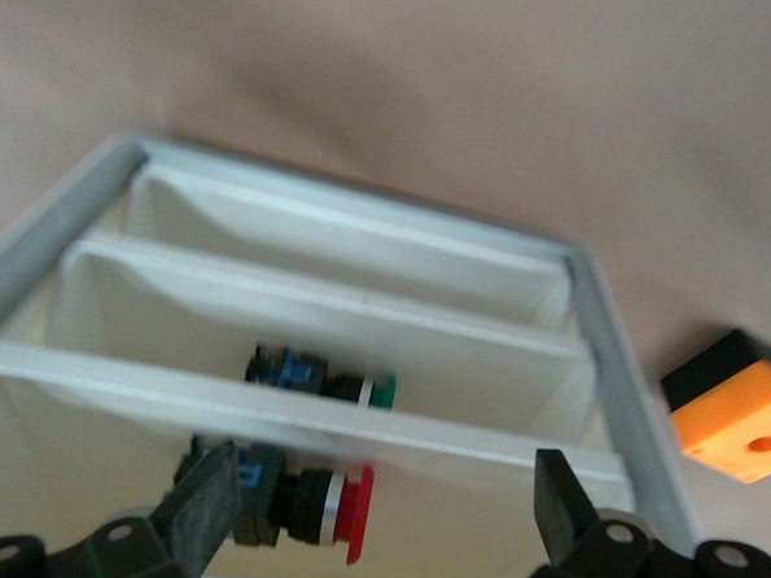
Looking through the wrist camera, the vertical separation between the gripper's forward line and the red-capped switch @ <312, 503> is 0.03 meters down.
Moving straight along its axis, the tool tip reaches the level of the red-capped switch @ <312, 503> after 0.03 meters.
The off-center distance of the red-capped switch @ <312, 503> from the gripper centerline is 0.03 meters left.
